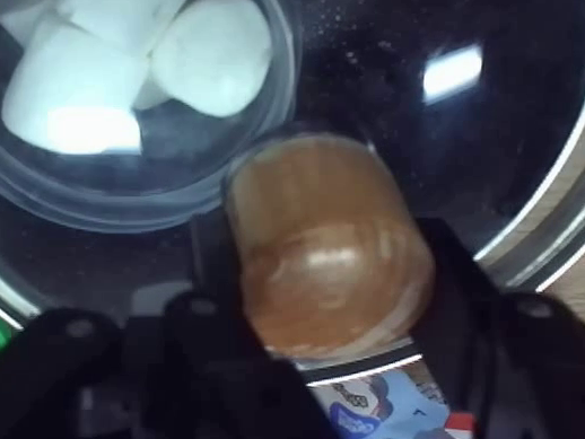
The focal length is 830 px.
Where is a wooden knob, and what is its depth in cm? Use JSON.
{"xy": [325, 245], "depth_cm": 14.8}
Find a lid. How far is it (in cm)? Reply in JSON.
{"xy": [525, 29], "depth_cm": 19.1}
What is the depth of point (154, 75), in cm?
20.3
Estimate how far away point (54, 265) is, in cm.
20.7
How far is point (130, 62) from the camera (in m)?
0.199
